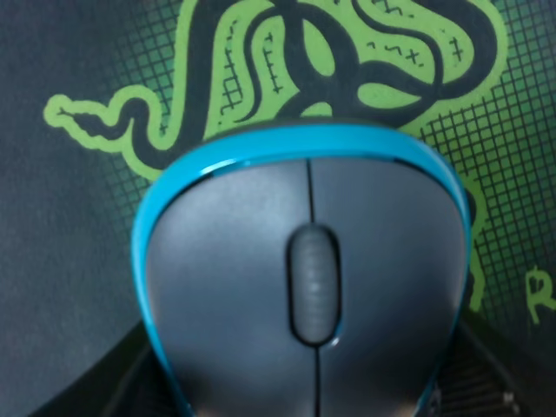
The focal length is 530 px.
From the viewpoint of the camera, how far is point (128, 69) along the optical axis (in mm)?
161

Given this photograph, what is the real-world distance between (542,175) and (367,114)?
61 mm

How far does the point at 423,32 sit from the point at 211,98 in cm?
6.8

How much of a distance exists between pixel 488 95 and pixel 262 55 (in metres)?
0.07

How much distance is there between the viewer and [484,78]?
0.17m

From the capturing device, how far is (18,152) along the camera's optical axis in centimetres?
16.5

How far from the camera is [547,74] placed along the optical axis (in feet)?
0.55

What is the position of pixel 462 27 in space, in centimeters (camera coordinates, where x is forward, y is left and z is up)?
(16.3, -5.7, 5.5)

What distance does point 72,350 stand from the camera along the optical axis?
0.566ft

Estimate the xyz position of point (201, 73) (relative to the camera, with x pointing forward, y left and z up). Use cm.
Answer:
(16.1, 2.3, 4.0)

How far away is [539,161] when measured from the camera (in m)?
0.17

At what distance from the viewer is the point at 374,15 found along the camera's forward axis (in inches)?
6.32

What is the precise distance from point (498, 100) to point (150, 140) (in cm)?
10.9

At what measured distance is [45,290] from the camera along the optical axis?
16.9 cm
